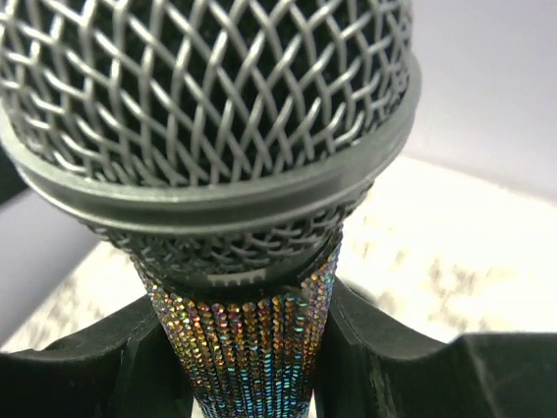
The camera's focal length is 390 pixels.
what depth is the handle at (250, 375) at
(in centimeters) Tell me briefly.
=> It's about 8.6 cm away.
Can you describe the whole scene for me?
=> A microphone with a silvery-grey mesh head fills much of the view, its lower part covered in rows of sparkly, multicoloured beads or stones. Black gripper fingers reach in from the bottom on both sides of it. Behind it is a blurry, pale surface with a mottled pattern, and a plain light grey area at the upper right.
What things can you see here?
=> A sparkly microphone, black gripper fingers and a pale mottled surface.
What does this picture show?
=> It shows a close-up of a microphone with a metal mesh head and a glittery body between black gripper fingers, above a pale mottled surface.
